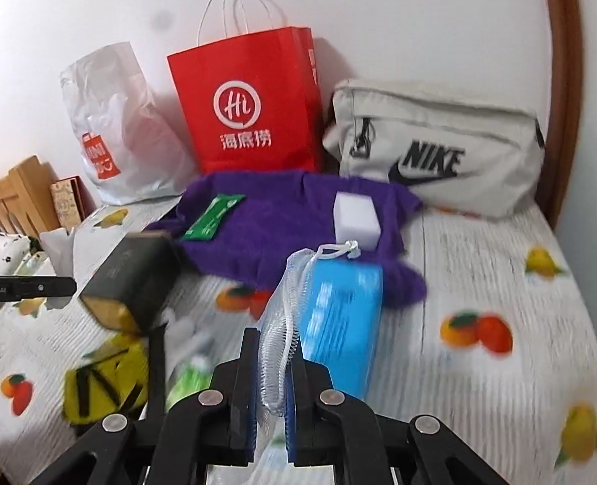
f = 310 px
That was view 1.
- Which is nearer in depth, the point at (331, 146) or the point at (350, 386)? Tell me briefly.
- the point at (350, 386)
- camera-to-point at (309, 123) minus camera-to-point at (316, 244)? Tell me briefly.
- About 83 mm further away.
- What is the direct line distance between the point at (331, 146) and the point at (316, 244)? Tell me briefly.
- Around 195 mm.
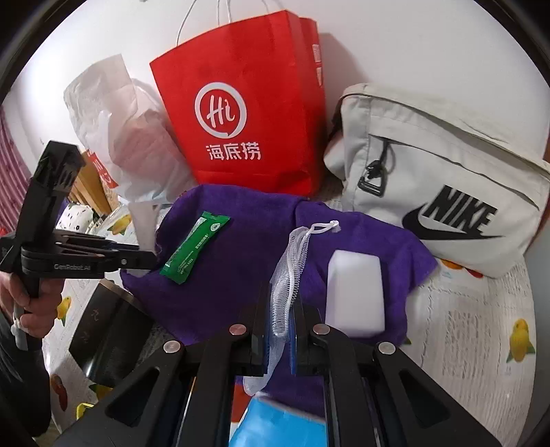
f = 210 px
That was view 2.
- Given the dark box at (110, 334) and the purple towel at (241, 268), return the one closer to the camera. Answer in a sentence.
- The dark box sits closer.
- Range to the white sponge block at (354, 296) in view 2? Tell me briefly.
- Roughly 176 mm.
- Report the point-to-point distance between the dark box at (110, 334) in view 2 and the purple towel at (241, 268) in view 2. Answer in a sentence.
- It's about 179 mm.
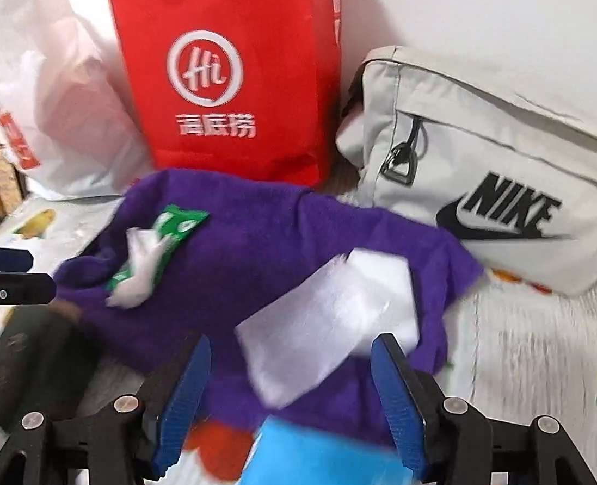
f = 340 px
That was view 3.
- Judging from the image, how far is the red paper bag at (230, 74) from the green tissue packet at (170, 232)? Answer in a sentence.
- It comes to 176 mm.
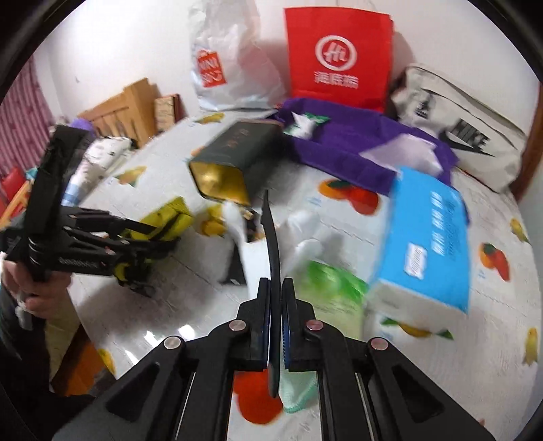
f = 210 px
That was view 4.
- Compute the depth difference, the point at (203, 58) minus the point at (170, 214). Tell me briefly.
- About 151 mm.
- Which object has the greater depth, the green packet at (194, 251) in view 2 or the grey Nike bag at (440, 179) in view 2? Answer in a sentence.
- The farther one is the green packet.
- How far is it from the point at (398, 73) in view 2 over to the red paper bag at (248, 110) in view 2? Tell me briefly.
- Straight line: 239 mm.
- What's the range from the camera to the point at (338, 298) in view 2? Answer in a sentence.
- It's roughly 174 mm from the lens.
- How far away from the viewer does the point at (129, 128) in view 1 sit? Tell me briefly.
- Around 462 mm.
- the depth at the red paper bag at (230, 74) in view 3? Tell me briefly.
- About 295 mm from the camera.
